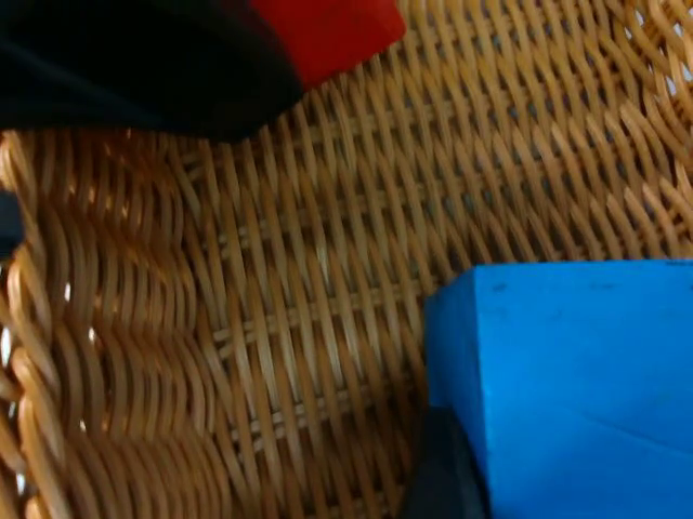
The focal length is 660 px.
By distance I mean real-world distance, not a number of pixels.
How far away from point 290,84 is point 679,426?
0.087 m

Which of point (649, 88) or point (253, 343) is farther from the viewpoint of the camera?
point (649, 88)

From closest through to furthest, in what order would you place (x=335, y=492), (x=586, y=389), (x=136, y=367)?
(x=586, y=389) < (x=136, y=367) < (x=335, y=492)

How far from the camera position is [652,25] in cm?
18.6

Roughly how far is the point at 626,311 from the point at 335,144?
0.103m

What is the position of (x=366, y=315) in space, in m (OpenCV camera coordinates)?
(0.005, 0.009, 0.162)

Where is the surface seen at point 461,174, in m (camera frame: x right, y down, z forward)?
(0.031, -0.028, 0.178)

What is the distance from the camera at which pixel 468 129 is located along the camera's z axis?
18.1 centimetres

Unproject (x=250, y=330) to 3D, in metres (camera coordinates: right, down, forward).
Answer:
(-0.023, 0.013, 0.159)

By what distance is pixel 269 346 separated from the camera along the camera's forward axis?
0.519 feet

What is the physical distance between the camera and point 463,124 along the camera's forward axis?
0.594ft

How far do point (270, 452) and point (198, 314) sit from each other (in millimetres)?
37

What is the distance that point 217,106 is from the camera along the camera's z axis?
0.123m

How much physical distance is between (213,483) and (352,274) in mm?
60

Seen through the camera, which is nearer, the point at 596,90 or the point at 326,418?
the point at 326,418

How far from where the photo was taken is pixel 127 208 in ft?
0.476

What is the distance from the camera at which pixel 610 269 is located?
0.321 ft

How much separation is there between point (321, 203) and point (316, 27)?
53 mm

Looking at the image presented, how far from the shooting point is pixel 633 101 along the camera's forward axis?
0.188m

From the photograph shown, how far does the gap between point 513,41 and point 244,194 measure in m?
0.091

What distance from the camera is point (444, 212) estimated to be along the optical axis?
0.569 feet

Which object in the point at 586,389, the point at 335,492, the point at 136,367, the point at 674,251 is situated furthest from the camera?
the point at 674,251

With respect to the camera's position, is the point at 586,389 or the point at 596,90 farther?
the point at 596,90
